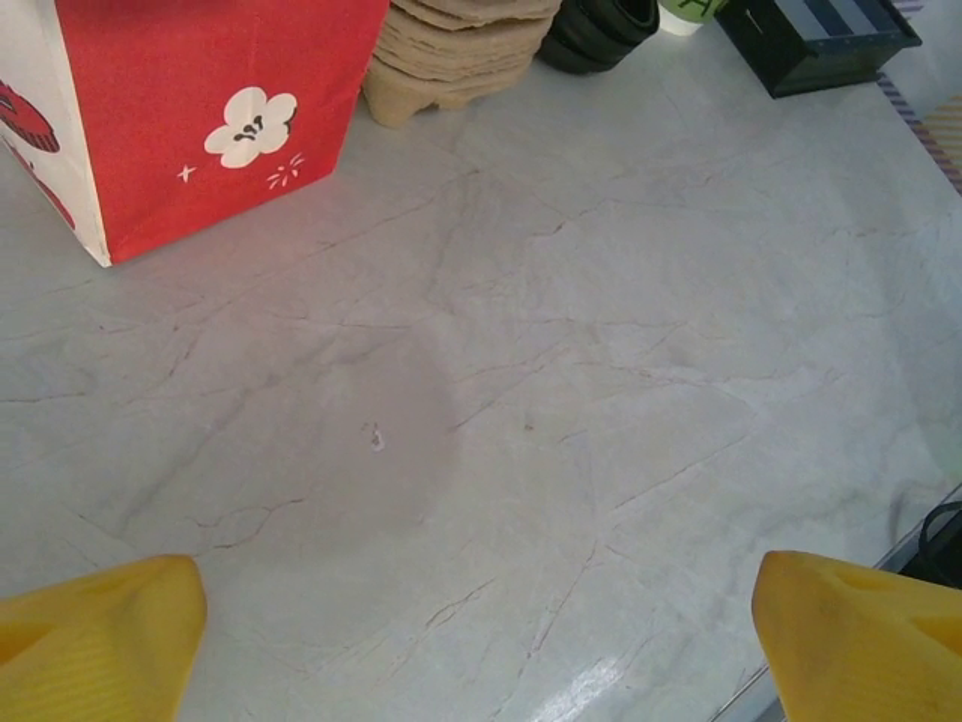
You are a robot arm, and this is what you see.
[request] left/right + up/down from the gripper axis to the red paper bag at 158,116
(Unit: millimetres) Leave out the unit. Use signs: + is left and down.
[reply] (96, -62)
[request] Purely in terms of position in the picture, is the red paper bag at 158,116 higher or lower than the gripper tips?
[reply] higher
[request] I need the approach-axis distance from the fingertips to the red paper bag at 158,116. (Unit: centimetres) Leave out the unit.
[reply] 12.6
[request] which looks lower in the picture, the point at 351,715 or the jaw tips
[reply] the point at 351,715
